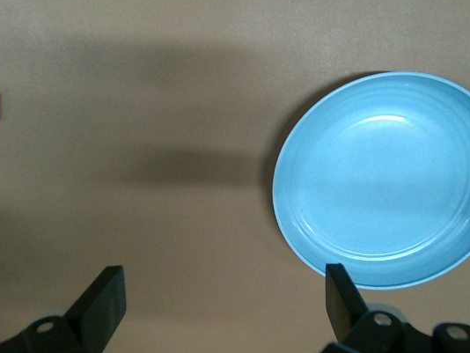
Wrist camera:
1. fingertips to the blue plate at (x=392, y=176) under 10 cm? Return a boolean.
False
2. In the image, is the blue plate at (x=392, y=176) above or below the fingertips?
Above
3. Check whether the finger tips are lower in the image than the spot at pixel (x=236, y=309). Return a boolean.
False
